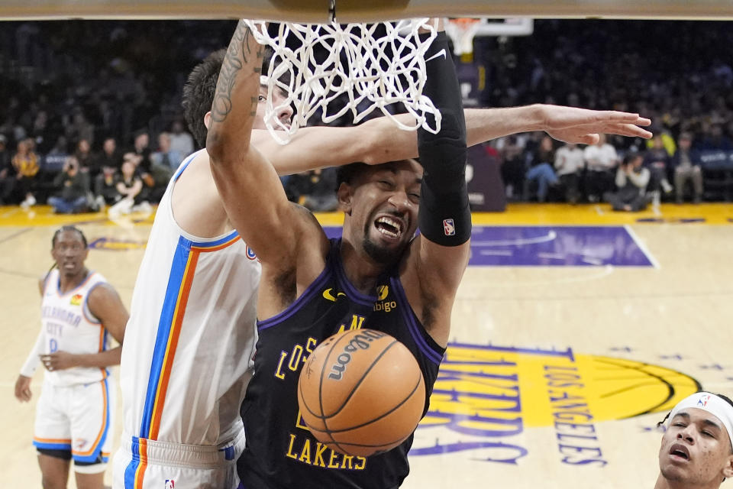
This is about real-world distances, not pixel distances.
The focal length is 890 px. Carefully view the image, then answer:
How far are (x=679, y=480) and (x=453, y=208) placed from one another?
5.71 feet

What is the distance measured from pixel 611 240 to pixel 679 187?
3.94 m

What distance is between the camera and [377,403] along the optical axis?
2422mm

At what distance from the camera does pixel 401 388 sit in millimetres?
2463

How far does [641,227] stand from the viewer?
558 inches

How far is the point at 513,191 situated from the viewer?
16.8 meters

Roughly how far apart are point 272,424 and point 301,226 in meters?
0.61

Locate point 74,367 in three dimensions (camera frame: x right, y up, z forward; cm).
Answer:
(-167, -71, 508)

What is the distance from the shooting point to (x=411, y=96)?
240 centimetres

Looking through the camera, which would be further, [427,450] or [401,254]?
[427,450]

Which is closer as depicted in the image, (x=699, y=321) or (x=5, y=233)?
(x=699, y=321)

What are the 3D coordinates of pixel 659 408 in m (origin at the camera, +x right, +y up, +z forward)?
(2.20, -1.23, 6.66)

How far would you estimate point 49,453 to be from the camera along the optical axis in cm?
500

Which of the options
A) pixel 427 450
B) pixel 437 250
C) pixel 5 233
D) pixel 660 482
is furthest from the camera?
pixel 5 233

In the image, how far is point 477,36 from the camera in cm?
1645

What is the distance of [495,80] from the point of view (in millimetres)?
18922

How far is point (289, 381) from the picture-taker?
267cm

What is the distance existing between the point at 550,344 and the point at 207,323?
581cm

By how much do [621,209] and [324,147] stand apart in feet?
45.4

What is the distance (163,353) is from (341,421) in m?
0.74

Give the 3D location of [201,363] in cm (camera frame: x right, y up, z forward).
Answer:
(-53, -38, 286)

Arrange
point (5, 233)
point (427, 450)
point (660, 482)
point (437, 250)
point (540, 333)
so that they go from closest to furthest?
point (437, 250)
point (660, 482)
point (427, 450)
point (540, 333)
point (5, 233)

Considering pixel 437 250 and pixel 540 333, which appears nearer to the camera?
pixel 437 250
